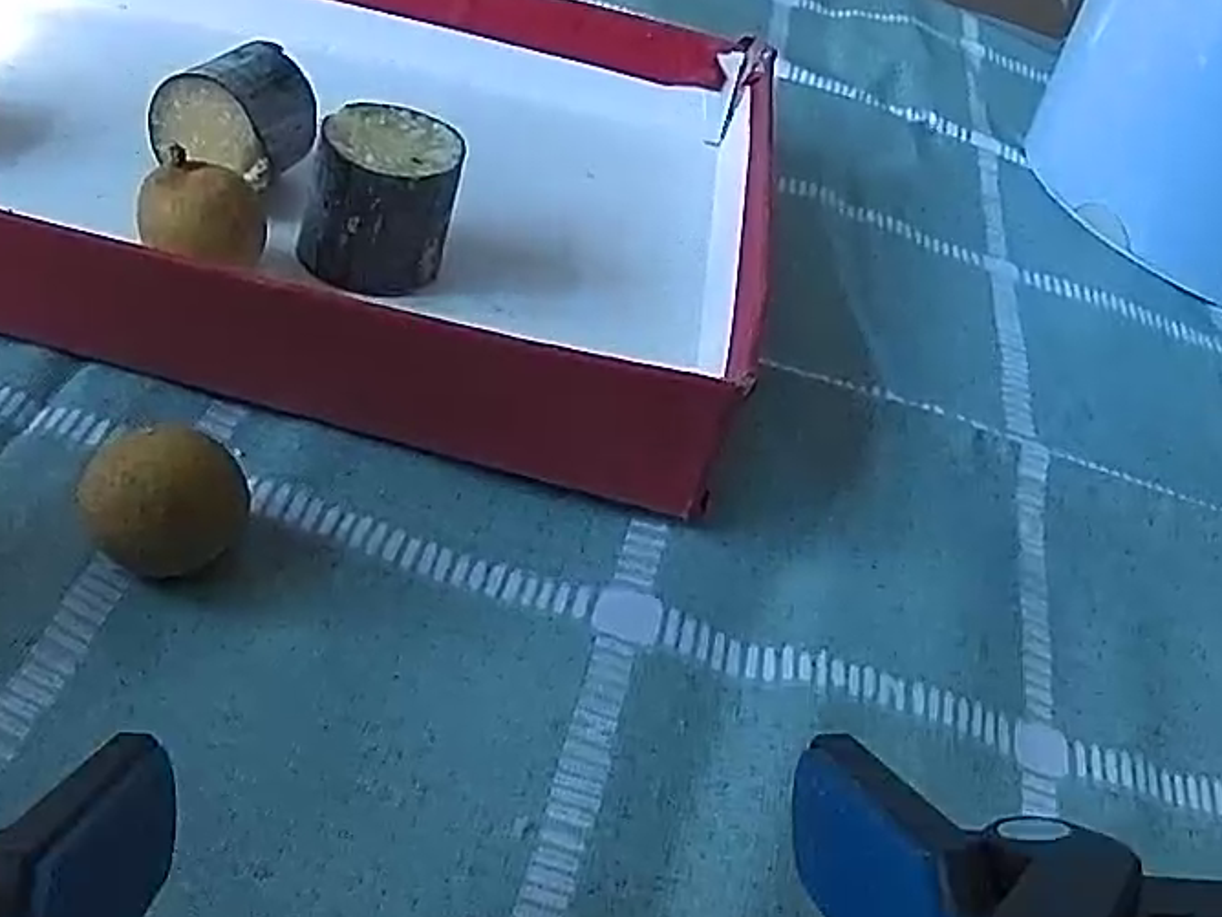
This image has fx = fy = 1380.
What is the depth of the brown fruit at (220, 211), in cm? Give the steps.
Physical size: about 2.9 cm
Edges: (140, 192), (266, 223)
Size in pixels = sqrt((266 - 140)^2 + (223 - 192)^2) = 130 px
Depth = focal length * physical size / size in pixels = 1380 * 2.9 / 130 = 30.8 cm
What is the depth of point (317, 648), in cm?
23.7
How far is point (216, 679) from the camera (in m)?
0.23
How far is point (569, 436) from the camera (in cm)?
27.1
